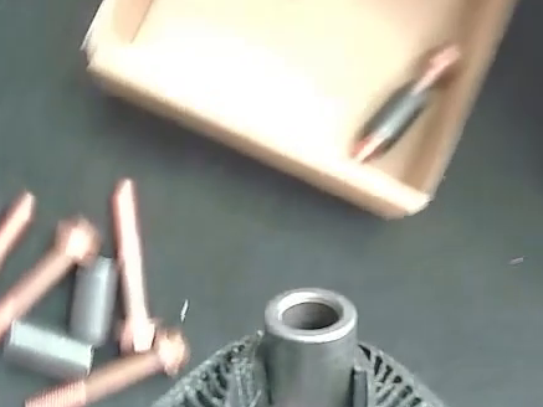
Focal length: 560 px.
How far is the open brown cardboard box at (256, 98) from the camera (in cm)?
26.7
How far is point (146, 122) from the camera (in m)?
0.276
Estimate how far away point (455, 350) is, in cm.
31.7
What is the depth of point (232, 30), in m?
0.281
